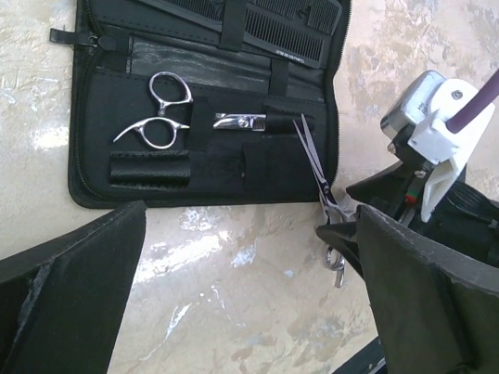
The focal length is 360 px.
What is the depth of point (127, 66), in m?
0.246
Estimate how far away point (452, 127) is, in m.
0.175
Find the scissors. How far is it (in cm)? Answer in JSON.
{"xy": [332, 211], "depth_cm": 32.8}
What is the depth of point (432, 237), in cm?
22.5
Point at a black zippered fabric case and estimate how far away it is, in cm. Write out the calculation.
Pixel: (219, 7)
Edges: (73, 68), (337, 68)
Span in pixels = 337 - 73 = 264 px
Physical span ≈ 21.9 cm
Distance = focal length * physical span / span in pixels = 360 * 21.9 / 264 = 29.9 cm
